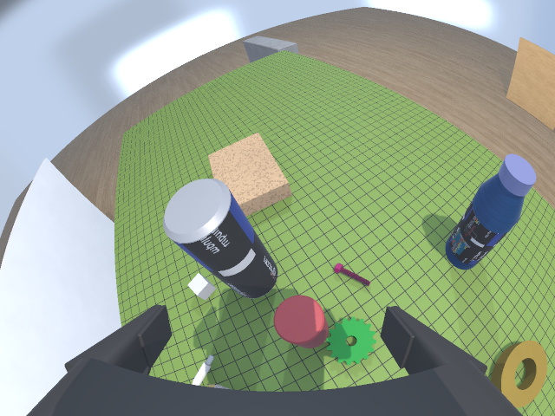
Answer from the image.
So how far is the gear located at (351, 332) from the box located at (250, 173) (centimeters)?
22.7

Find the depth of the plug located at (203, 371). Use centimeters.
19.5

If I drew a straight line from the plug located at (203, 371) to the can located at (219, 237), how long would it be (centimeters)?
15.9

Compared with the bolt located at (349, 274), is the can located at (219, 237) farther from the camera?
Nope

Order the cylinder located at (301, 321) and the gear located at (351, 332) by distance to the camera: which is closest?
cylinder

